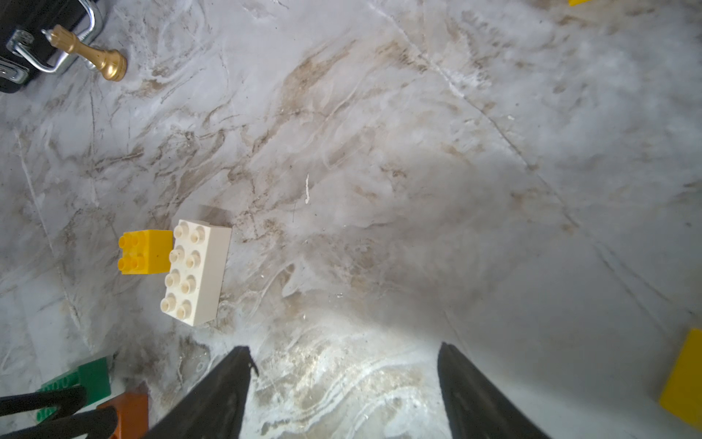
Q: Is the separation between the yellow square brick at (147, 246) and the tool tip below 10 cm?
A: no
